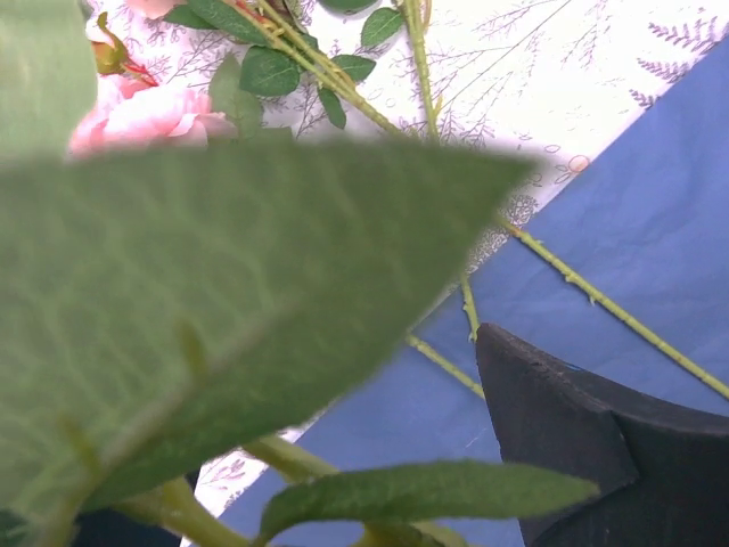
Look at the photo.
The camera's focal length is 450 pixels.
the spot at <370, 96> distance from lens (cm):
28
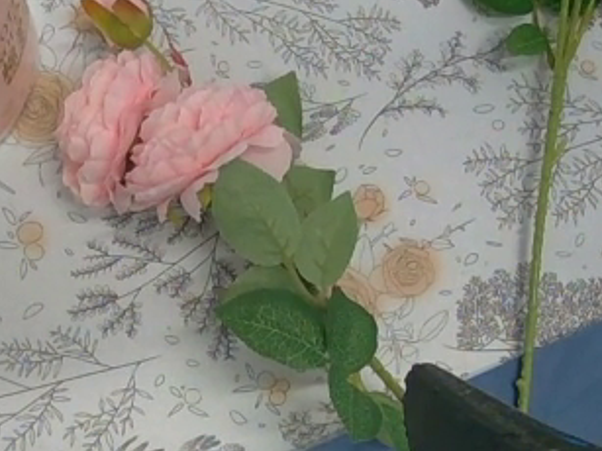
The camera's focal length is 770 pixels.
the spot at <263, 253> distance from lens (cm):
34
